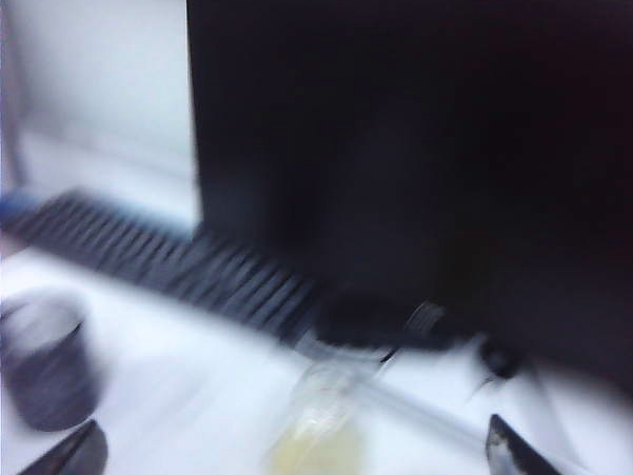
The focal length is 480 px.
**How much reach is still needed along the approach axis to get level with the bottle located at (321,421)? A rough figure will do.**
22 centimeters.

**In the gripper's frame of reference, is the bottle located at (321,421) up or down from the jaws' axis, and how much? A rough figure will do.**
29 centimeters down.

